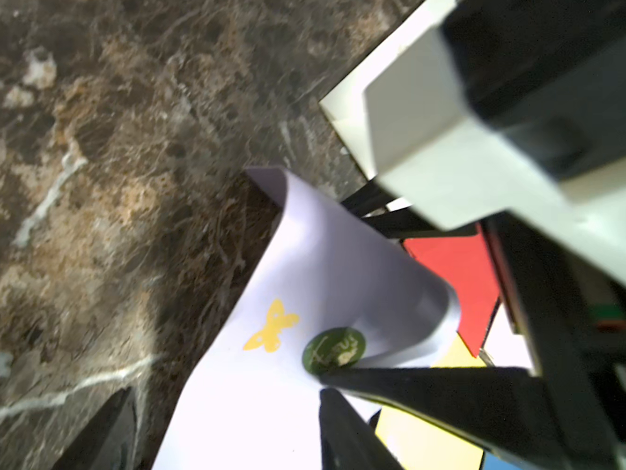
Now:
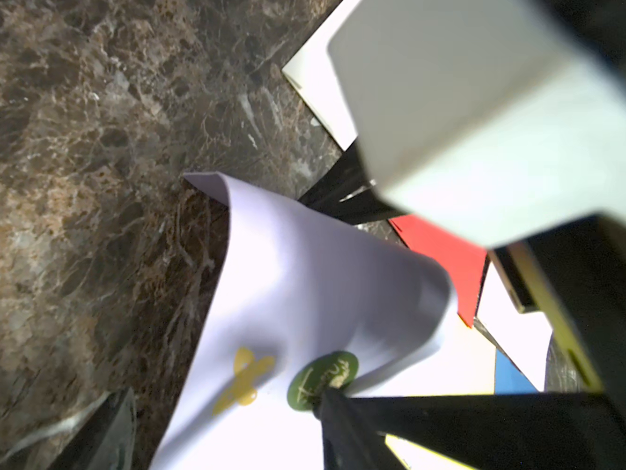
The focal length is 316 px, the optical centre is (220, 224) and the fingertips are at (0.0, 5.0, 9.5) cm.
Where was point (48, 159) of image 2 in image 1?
[124, 163]
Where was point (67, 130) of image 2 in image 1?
[141, 141]
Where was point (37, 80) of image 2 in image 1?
[122, 100]
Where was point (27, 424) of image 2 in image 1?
[91, 368]
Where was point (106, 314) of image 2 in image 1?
[157, 292]
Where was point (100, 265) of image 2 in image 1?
[155, 252]
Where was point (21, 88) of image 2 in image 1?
[110, 105]
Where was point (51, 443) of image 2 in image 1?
[106, 386]
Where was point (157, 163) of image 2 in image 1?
[206, 174]
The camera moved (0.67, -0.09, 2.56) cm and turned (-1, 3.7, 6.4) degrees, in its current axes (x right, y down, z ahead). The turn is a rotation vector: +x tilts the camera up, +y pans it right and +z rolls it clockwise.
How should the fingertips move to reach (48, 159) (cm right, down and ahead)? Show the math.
Same point in image 1: (124, 163)
Lens distortion: small
With the camera's turn undone = (124, 163) rotated by (1, -3.7, -6.4) degrees = (94, 168)
Disparity in x = 94 - 48 = 46 px
Pixels from centre = 94 - 220 = -126 px
Depth = (focal length × move right - pixels from centre × move ahead) / disparity = (316 × 0.67 - (-126) × 2.56) / 46 = (211.72 - (-322.56)) / 46 = 534.28 / 46 = 11.6 cm
Right of the camera ≈ -6.3 cm
Down from the camera ≈ -2.2 cm
From the fingertips = (right, down, depth) - fingertips = (-6.3, -2.2, 11.6) - (0.0, 5.0, 9.5) = (-6.3, -7.2, 2.1) cm
Between the fingers? no
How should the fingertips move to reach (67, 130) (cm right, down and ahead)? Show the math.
Same point in image 1: (141, 141)
Lens distortion: small
With the camera's turn undone = (141, 141) rotated by (1, -3.7, -6.4) degrees = (109, 144)
Disparity in x = 109 - 67 = 42 px
Pixels from centre = 109 - 220 = -111 px
Depth = (focal length × move right - pixels from centre × move ahead) / disparity = (316 × 0.67 - (-111) × 2.56) / 42 = (211.72 - (-284.16)) / 42 = 495.88 / 42 = 11.8 cm
Right of the camera ≈ -5.7 cm
Down from the camera ≈ -3.3 cm
From the fingertips = (right, down, depth) - fingertips = (-5.7, -3.3, 11.8) - (0.0, 5.0, 9.5) = (-5.7, -8.3, 2.3) cm
Between the fingers? no
